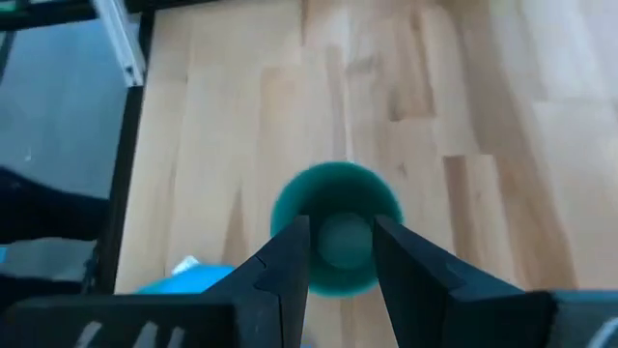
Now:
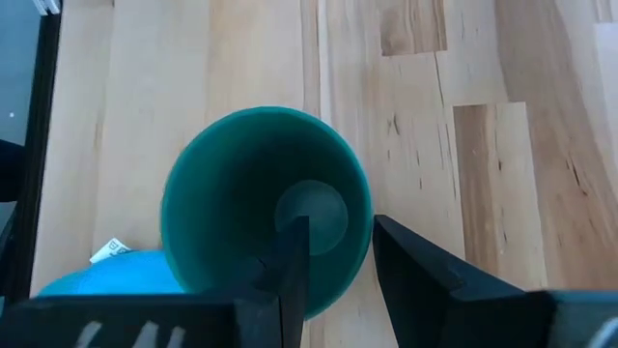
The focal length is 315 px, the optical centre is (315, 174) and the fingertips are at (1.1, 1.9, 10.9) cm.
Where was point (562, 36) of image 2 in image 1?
[514, 109]
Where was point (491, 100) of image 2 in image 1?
[468, 152]
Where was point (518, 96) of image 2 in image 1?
[487, 150]
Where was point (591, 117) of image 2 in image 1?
[537, 165]
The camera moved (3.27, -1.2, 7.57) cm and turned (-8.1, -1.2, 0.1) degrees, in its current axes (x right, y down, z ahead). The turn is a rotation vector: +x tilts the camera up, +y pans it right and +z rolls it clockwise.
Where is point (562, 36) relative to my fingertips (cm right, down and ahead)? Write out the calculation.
In image 1: (514, 109)
Lens distortion: small
With the camera's turn undone = (514, 109) rotated by (8.1, 1.2, -0.1) degrees = (532, 59)
Disparity in x = 532 - 562 = -30 px
Pixels from centre = 532 - 315 = 217 px
Depth = (focal length * move right - pixels from centre * move ahead) / disparity = (315 * 3.27 - 217 * 7.57) / (-30) = (1030.05 - 1642.69) / (-30) = -612.64 / (-30) = 20.4 cm
Right of the camera: about 16.2 cm
Down from the camera: about -9.0 cm
From the fingertips = (right, down, depth) - fingertips = (16.2, -9.0, 20.4) - (1.1, 1.9, 10.9) = (15.1, -10.9, 9.5) cm
Would the fingertips close on that exact spot? no
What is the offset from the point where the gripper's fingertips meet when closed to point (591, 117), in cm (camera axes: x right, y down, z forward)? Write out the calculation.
In image 1: (537, 165)
Lens distortion: small
With the camera's turn undone = (537, 165) rotated by (8.1, 1.2, -0.1) degrees = (550, 119)
Disparity in x = 550 - 591 = -41 px
Pixels from centre = 550 - 315 = 235 px
Depth = (focal length * move right - pixels from centre * move ahead) / disparity = (315 * 3.27 - 235 * 7.57) / (-41) = (1030.05 - 1778.95) / (-41) = -748.9 / (-41) = 18.3 cm
Right of the camera: about 16.3 cm
Down from the camera: about -3.4 cm
From the fingertips = (right, down, depth) - fingertips = (16.3, -3.4, 18.3) - (1.1, 1.9, 10.9) = (15.2, -5.3, 7.4) cm
Would the fingertips close on that exact spot? no
